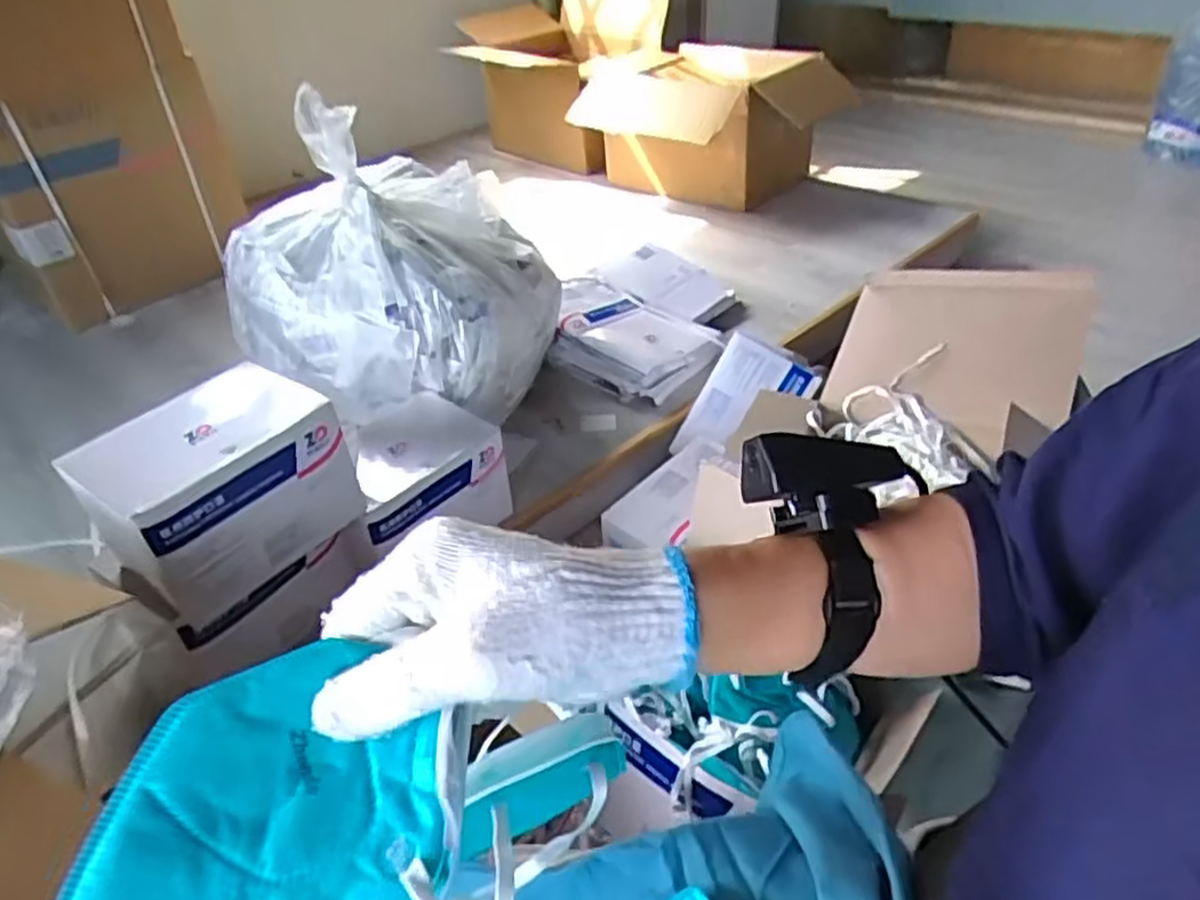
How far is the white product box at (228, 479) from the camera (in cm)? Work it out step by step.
Edges: (111, 551), (332, 404)
Actual size ≈ 32.6 cm
Size in pixels = √((332 - 111)² + (551 - 404)²) = 265 px
Focal length ≈ 790 px
Distance = focal length × actual size / size in pixels = 790 × 32.6 / 265 = 97.2 cm
